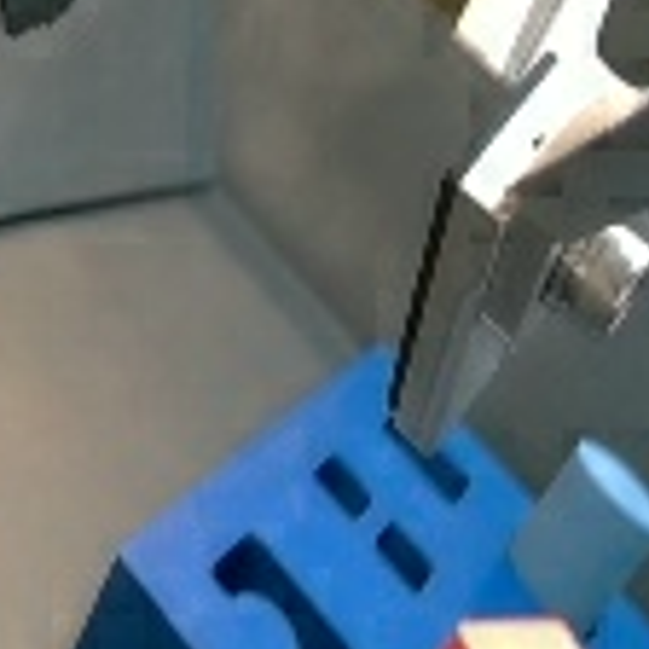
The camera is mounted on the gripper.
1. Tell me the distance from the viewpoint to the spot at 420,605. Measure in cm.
Roughly 36.7cm.
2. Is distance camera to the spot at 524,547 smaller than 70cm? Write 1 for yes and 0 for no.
1
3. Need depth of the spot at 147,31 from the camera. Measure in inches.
The spot at 147,31 sits about 22.4in away.
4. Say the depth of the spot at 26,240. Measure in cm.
Around 46.2cm.
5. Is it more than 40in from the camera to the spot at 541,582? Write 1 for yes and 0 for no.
0
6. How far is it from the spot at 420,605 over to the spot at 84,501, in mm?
Looks like 140mm.
